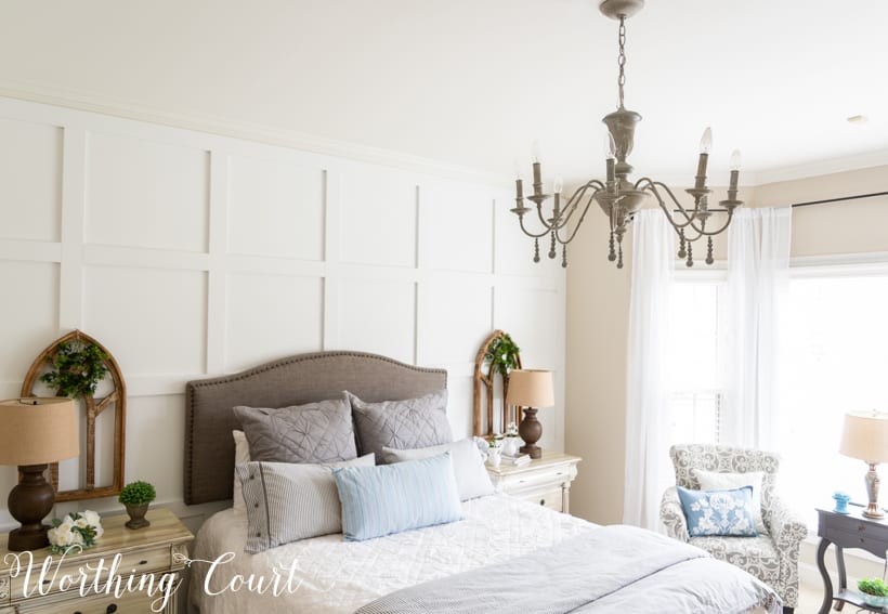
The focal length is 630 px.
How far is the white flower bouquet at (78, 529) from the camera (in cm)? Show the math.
Edges: (48, 538), (102, 526)
Actual size ≈ 22.2 cm
Apparent size = √((102 - 48)² + (538 - 526)²) = 55 px
Depth = focal length · actual size / apparent size = 630 · 22.2 / 55 = 254.3 cm
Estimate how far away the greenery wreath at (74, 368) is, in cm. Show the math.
Edges: (40, 375), (108, 375)
Actual size ≈ 30.8 cm
Apparent size = 108 - 40 = 68 px
Depth = focal length · actual size / apparent size = 630 · 30.8 / 68 = 285.4 cm
